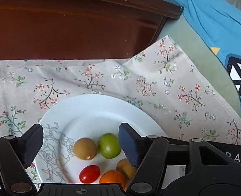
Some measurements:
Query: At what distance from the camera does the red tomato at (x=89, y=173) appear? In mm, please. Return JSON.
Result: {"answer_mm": 214}
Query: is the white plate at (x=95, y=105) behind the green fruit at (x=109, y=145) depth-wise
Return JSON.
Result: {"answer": true}
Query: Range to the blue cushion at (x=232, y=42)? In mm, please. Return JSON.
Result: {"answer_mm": 314}
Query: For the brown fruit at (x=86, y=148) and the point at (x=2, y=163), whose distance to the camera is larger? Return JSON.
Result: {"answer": "brown fruit at (x=86, y=148)"}
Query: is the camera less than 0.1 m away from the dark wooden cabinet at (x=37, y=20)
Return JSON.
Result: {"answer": false}
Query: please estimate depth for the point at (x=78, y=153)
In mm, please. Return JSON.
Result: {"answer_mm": 231}
